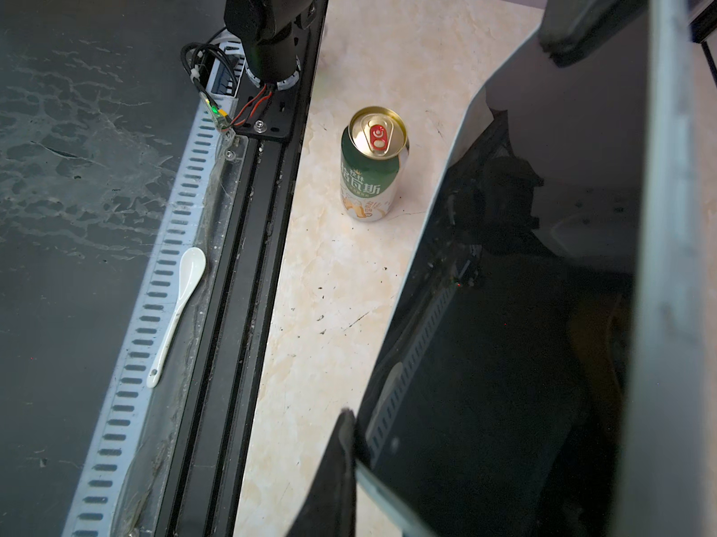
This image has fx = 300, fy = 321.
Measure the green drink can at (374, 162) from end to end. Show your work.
True size ≈ 12.0 cm
Endpoints: (373, 221), (376, 106)
Size in the image = √((376 - 373)² + (221 - 106)²) = 115 px
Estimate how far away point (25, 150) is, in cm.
33.7
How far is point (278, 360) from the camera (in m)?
0.310
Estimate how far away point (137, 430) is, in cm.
27.2
